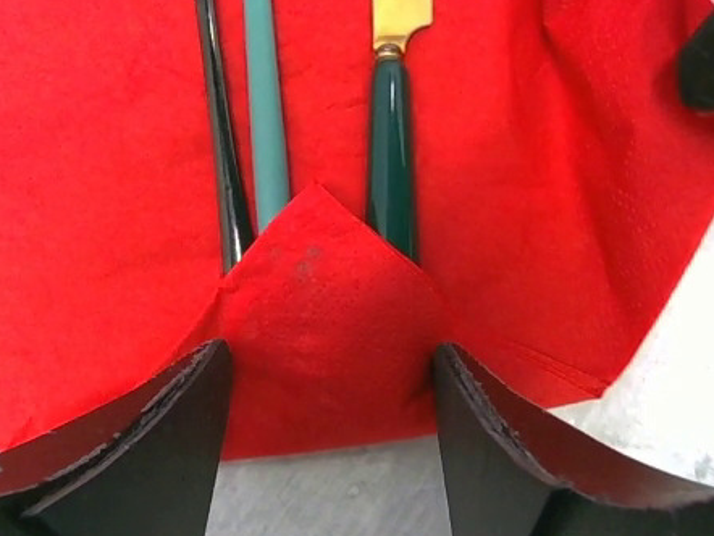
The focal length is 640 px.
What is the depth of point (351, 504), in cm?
15.4
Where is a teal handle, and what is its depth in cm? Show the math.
Location: (393, 209)
Edge pixels: (384, 57), (392, 244)
Size in pixels = √((392 − 384)² + (244 − 57)²) = 187 px
Physical size ≈ 4.8 cm
Distance = focal length × physical size / size in pixels = 640 × 4.8 / 187 = 16.4 cm
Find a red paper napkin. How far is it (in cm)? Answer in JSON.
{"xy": [29, 254], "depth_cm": 15.5}
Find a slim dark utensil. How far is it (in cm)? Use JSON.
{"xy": [235, 217], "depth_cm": 15.6}
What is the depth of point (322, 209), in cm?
15.2
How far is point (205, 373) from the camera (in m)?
0.123
